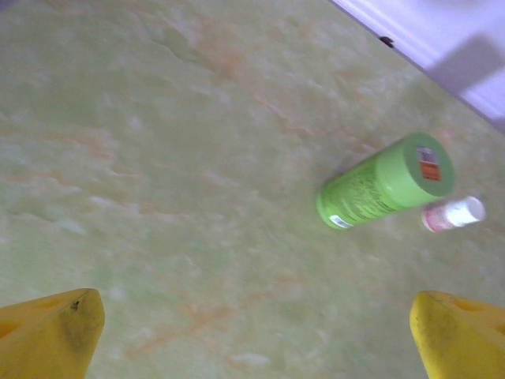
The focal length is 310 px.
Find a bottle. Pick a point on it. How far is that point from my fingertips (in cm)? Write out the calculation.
Where the fingertips would meet: at (256, 286), depth ~ 9.5 cm
Bottle: at (386, 180), depth ~ 22.0 cm
Ahead = object depth - fingertip depth = 22.0 - 9.5 = 12.5 cm
Right of the fingertips ~ 9.4 cm
Down from the fingertips ~ -3.6 cm
Distance = sqrt(ahead**2 + right**2 + down**2) = sqrt(12.5**2 + 9.4**2 + (-3.6)**2) = 16.0 cm
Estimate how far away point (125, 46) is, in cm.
27.6
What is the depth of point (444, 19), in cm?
39.6
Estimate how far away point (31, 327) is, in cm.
6.8
